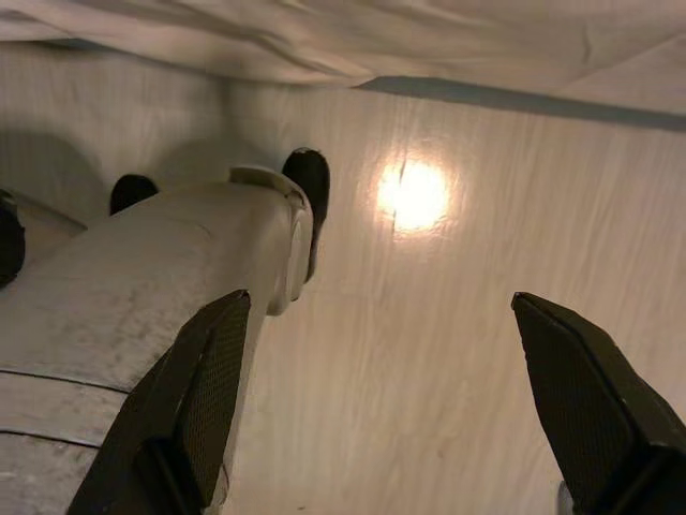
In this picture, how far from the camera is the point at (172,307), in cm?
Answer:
12.6
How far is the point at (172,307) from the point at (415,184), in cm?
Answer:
52.5
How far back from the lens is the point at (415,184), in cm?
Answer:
61.5
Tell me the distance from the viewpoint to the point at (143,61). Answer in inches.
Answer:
22.1
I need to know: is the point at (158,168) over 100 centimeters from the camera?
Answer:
no
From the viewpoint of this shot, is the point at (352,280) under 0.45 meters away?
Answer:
no
